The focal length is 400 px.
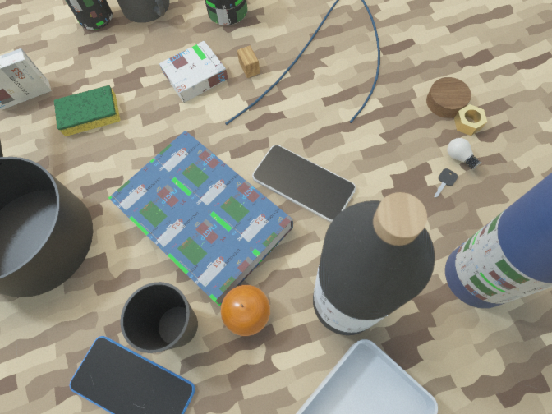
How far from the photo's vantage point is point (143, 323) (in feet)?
1.605

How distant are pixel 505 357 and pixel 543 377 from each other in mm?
46

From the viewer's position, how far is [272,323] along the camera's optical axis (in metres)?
0.526

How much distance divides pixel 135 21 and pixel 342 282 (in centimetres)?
67.4

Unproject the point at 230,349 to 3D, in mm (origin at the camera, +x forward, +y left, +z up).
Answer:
(516, 58, -183)

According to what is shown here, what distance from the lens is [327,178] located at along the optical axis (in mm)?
594

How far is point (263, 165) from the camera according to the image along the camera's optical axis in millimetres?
608

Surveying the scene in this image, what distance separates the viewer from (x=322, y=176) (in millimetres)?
596

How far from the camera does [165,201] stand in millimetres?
563

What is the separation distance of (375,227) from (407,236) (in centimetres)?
2.2

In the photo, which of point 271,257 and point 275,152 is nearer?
point 271,257

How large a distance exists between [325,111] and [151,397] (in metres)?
0.480

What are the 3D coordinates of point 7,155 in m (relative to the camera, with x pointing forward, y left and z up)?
(0.648, 0.429, 0.082)

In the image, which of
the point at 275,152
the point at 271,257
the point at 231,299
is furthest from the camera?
the point at 275,152

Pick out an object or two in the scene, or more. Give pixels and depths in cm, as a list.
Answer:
- block [248, 62]: 65.9 cm
- bottle [372, 263]: 27.6 cm
- book [203, 215]: 55.2 cm
- bulb [462, 152]: 58.0 cm

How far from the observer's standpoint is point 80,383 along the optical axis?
0.502 meters

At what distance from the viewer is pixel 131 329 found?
458mm
